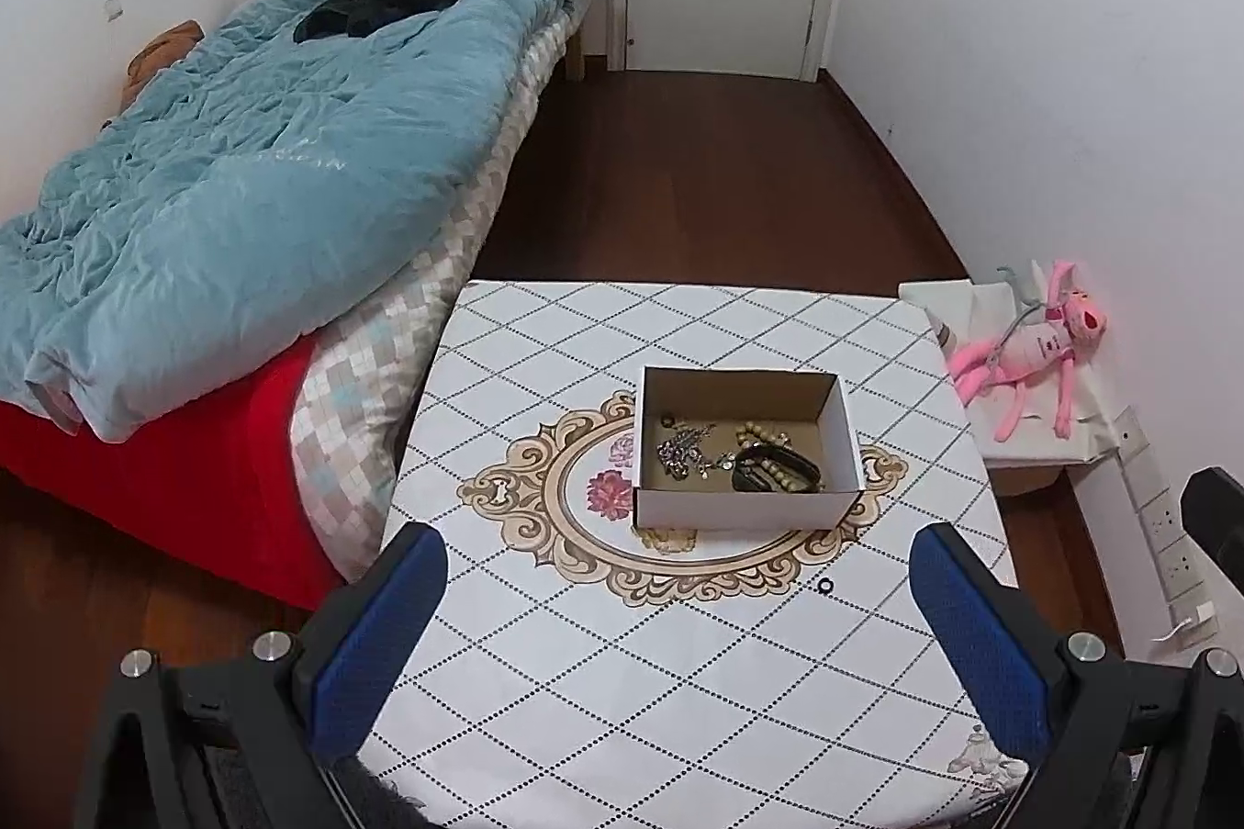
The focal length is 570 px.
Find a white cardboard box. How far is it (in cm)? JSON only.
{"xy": [810, 403], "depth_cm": 51.2}
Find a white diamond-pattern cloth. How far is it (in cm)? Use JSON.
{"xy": [606, 688], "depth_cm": 36.3}
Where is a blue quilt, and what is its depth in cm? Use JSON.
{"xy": [269, 179], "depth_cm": 47.1}
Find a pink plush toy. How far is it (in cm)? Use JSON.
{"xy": [1075, 324], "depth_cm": 80.4}
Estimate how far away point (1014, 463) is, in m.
0.80
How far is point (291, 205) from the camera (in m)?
0.47
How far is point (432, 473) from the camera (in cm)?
47.0
